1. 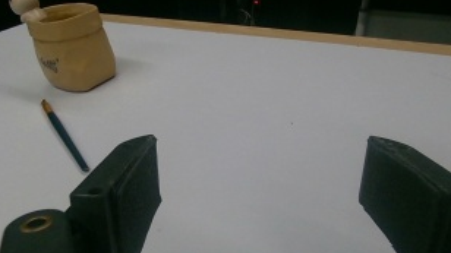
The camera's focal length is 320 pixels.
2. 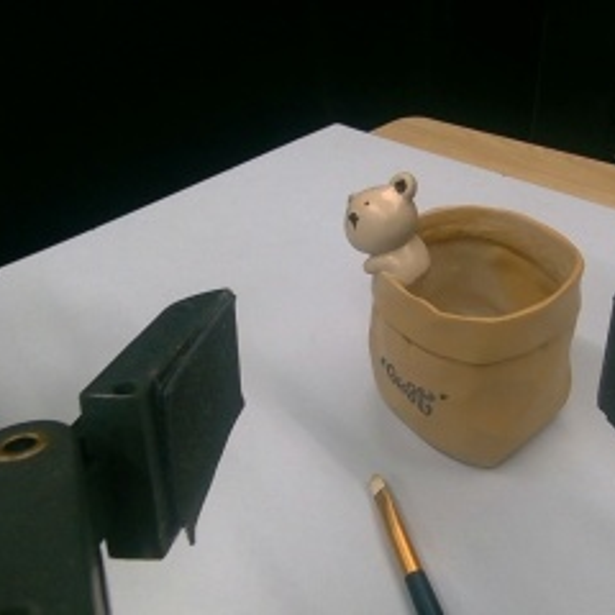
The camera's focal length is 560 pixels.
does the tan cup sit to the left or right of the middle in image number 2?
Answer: right
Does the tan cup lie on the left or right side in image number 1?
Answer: left
